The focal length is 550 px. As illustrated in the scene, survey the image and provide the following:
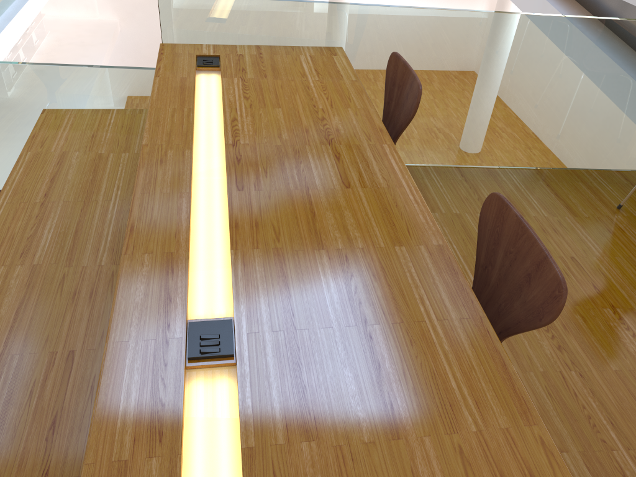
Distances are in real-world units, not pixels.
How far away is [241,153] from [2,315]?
78cm

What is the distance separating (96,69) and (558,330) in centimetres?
214

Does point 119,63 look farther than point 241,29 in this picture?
Yes

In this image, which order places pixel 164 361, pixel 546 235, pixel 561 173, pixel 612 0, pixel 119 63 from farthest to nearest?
pixel 119 63
pixel 612 0
pixel 561 173
pixel 546 235
pixel 164 361

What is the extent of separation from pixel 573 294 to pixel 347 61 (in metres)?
1.28

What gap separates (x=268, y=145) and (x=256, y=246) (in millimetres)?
480

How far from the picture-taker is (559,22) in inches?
95.1

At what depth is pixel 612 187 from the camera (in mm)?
2802

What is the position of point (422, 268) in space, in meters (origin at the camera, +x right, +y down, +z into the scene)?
(0.24, 0.07, 1.26)

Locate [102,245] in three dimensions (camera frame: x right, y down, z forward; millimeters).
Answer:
(-669, 20, 1711)

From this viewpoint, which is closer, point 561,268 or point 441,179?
point 561,268

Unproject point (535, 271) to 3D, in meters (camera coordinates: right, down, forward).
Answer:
(0.48, 0.07, 1.22)

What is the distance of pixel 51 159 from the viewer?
2.07m

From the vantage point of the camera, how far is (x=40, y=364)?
4.41ft

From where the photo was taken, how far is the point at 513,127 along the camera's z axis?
2.72 meters

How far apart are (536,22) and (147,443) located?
92.1 inches

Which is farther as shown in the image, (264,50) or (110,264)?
(264,50)

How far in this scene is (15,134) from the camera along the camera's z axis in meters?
2.54

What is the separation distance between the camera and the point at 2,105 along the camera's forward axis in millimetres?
2449

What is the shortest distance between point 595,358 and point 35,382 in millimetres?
1721

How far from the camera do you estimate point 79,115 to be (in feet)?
7.74

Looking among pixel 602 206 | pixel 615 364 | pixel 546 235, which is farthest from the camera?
pixel 602 206

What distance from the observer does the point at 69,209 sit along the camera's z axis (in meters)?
1.84
